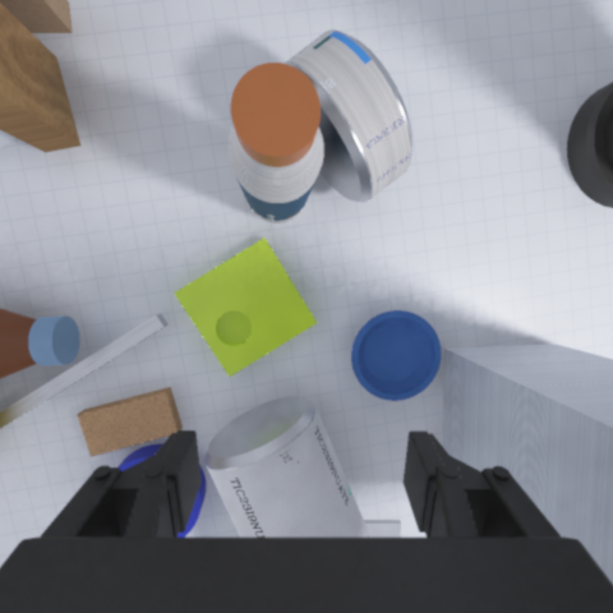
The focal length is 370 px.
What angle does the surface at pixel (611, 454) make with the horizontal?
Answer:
90 degrees
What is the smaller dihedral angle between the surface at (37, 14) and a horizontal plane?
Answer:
90 degrees
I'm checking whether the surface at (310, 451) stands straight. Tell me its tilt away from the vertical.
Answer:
44 degrees
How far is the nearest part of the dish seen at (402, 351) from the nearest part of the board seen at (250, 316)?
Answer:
3 cm
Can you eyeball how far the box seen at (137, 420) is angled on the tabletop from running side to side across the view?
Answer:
14 degrees
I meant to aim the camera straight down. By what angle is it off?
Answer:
7 degrees
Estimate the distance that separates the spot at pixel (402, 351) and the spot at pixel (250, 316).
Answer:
11 cm
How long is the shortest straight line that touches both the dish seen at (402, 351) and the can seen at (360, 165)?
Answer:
8 cm
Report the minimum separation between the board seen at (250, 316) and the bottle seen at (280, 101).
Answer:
1 cm
